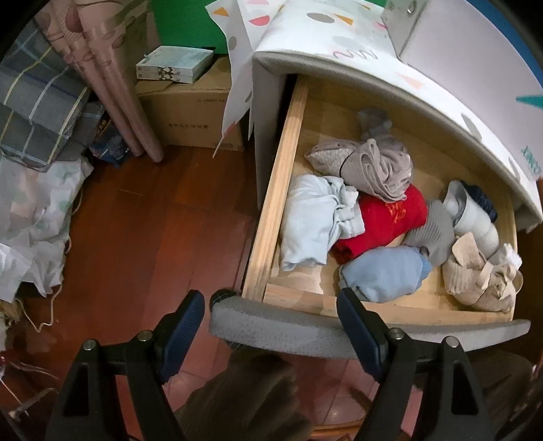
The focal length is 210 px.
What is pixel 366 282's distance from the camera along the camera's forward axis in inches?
7.18

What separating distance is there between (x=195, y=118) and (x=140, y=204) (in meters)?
0.304

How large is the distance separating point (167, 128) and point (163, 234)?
301 mm

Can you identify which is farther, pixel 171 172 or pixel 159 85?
pixel 171 172

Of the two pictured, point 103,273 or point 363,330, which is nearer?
point 363,330

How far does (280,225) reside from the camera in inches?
7.10

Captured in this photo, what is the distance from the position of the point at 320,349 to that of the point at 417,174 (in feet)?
0.969

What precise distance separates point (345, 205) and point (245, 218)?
390 mm

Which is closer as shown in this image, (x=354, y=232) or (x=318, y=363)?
(x=354, y=232)

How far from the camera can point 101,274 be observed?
0.488m

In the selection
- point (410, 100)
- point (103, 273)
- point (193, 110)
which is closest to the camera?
point (410, 100)

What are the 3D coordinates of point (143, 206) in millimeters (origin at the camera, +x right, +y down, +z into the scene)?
(-383, -47, 549)

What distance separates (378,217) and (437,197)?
173 millimetres

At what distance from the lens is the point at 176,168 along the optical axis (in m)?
0.582

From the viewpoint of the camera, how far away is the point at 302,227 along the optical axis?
0.174 meters

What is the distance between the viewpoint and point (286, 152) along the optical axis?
0.576 feet

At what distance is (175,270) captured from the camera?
0.509 meters

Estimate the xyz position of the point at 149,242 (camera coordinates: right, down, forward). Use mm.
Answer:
(-342, 57, 524)

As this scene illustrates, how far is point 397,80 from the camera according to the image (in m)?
0.125

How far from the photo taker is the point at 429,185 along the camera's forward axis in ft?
0.863

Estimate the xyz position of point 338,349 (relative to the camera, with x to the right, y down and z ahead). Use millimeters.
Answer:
(40, 74, 102)

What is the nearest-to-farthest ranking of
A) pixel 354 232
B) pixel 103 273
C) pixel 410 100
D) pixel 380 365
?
pixel 380 365 < pixel 410 100 < pixel 354 232 < pixel 103 273

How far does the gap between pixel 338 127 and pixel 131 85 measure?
0.394 meters
